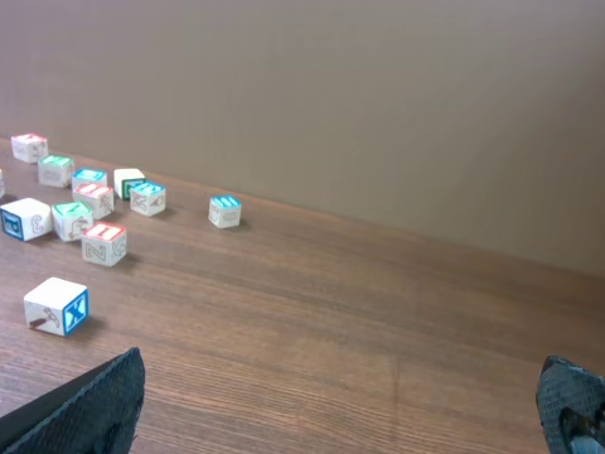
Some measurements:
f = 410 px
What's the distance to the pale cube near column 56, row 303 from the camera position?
The distance between the lens and the pale cube near column 56, row 303 is 30.3 centimeters.
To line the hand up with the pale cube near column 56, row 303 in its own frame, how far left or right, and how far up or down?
The alignment correction needed for the pale cube near column 56, row 303 in the tool frame is 21.4 centimeters left and 10.7 centimeters down.
